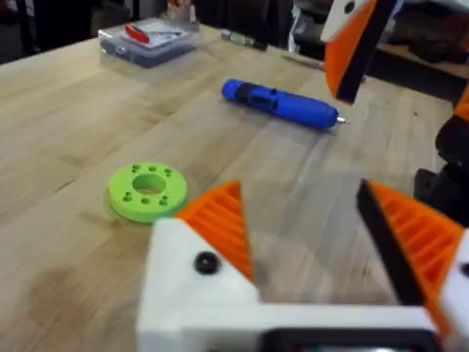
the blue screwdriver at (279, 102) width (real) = 4.4 cm
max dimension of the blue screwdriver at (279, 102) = 22.9 cm
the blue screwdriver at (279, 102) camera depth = 60.4 cm
